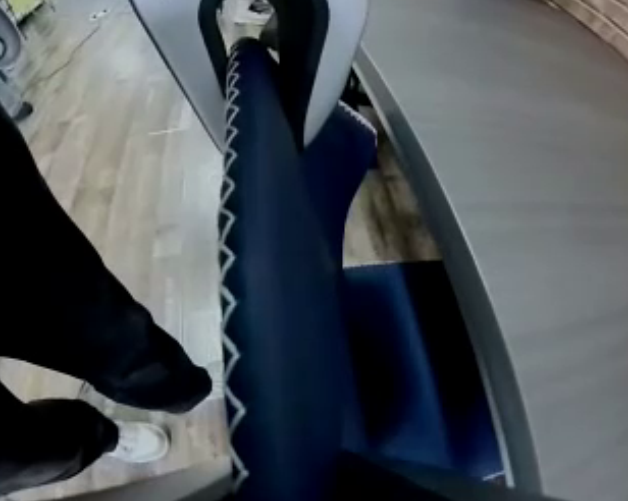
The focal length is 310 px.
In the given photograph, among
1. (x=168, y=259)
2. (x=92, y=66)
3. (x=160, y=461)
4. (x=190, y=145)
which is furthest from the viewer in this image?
(x=92, y=66)

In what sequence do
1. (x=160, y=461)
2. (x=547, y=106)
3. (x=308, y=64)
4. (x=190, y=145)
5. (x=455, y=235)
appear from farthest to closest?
(x=190, y=145) > (x=160, y=461) > (x=547, y=106) > (x=455, y=235) > (x=308, y=64)

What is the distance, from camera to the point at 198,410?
0.738m

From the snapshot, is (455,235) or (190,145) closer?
(455,235)

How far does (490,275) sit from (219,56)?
172mm

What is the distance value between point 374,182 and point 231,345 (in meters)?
1.182

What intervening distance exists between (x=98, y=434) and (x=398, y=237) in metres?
1.070

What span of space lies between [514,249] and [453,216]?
0.136 ft

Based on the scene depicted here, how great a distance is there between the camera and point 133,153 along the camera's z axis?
121.2cm

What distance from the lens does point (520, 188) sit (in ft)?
0.633

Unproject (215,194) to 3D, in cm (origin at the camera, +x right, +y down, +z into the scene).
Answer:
(-36.5, -21.4, 111.8)

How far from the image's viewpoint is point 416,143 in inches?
8.16

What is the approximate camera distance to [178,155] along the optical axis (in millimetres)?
1213

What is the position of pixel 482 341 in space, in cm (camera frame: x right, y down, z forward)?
(9.1, 4.7, 14.8)

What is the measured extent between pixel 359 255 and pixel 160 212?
0.730m

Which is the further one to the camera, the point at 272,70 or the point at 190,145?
the point at 190,145

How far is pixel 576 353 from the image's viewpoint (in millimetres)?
131

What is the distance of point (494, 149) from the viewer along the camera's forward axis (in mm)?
213

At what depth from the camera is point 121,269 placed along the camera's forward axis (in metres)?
0.933

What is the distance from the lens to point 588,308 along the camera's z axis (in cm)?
14.7

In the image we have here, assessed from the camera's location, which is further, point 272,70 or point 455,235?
point 455,235

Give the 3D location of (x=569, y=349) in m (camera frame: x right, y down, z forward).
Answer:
(0.140, 0.049, 0.132)

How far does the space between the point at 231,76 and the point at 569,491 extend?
246mm
